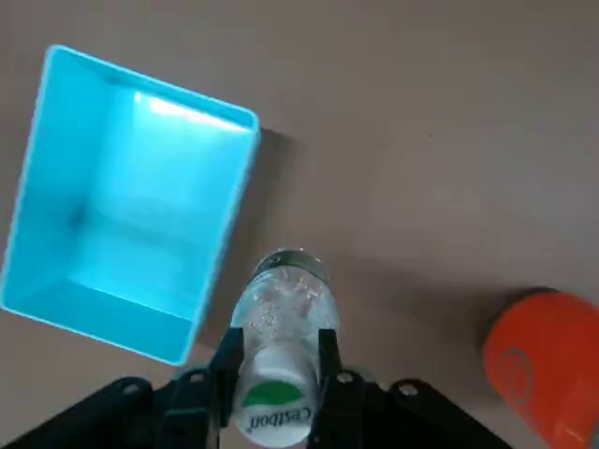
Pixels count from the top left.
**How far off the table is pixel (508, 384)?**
99 millimetres

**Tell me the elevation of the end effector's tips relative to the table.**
369 millimetres

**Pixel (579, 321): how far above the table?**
119 millimetres

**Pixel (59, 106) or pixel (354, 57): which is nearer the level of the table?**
Pixel (354, 57)

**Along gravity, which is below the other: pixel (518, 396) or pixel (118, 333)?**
Pixel (118, 333)

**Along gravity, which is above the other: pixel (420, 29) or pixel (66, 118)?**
Pixel (66, 118)

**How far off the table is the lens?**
515 millimetres

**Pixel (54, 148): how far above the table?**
54 millimetres

